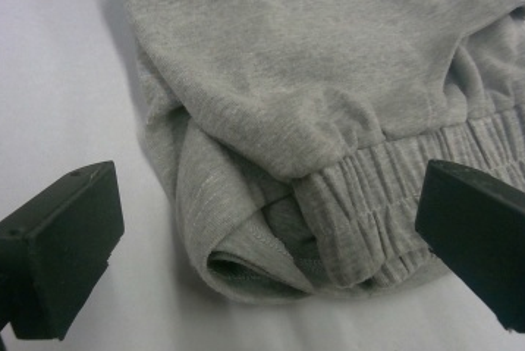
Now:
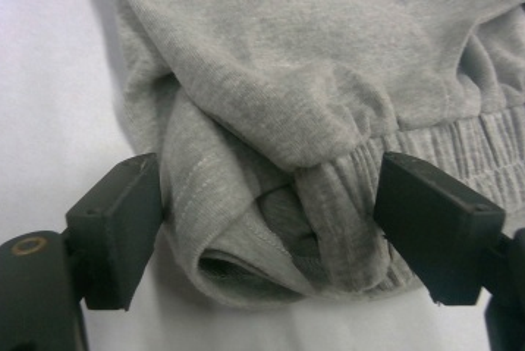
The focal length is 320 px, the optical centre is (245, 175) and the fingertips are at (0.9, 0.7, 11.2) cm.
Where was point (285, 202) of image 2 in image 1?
[288, 210]
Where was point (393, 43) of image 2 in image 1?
[383, 61]
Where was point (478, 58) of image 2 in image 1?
[466, 68]
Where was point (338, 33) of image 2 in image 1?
[328, 57]
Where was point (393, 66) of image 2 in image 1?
[385, 82]
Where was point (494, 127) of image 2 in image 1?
[484, 131]
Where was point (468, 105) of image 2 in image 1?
[453, 113]
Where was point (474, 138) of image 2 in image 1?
[462, 143]
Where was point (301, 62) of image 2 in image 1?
[296, 86]
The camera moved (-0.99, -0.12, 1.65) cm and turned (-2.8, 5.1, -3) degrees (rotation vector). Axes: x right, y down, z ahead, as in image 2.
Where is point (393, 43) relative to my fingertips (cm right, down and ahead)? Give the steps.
In image 1: (383, 61)
Lens distortion: small
Corrected for the turn = (383, 61) rotated by (2.8, -5.1, 3) degrees = (359, 54)
Shift in x = 359 - 393 = -34 px
Pixels from centre = 359 - 245 = 114 px
Depth = (focal length * move right - pixels from centre * move ahead) / shift = (320 * (-0.99) - 114 * 1.65) / (-34) = (-316.8 - 188.1) / (-34) = -504.9 / (-34) = 14.8 cm
Right of the camera = (x - centre x) * depth / focal length = (393 - 245) * 14.8 / 320 = 6.8 cm
Down from the camera = (y - centre y) * depth / focal length = (43 - 175) * 14.8 / 320 = -6.1 cm
From the fingertips = (right, down, depth) - fingertips = (6.8, -6.1, 14.8) - (0.9, 0.7, 11.2) = (5.9, -6.8, 3.6) cm
If I closed now, would that point be between the fingertips? no
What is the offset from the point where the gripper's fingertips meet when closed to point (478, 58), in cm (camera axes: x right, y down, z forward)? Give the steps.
In image 1: (466, 68)
Lens distortion: small
Corrected for the turn = (466, 68) rotated by (2.8, -5.1, 3) degrees = (435, 67)
Shift in x = 435 - 478 = -43 px
Pixels from centre = 435 - 245 = 190 px
Depth = (focal length * move right - pixels from centre * move ahead) / shift = (320 * (-0.99) - 190 * 1.65) / (-43) = (-316.8 - 313.5) / (-43) = -630.3 / (-43) = 14.7 cm
Right of the camera ~ 10.8 cm
Down from the camera ~ -5.5 cm
From the fingertips = (right, down, depth) - fingertips = (10.8, -5.5, 14.7) - (0.9, 0.7, 11.2) = (9.9, -6.2, 3.5) cm
If I closed now, would that point be between the fingertips? no
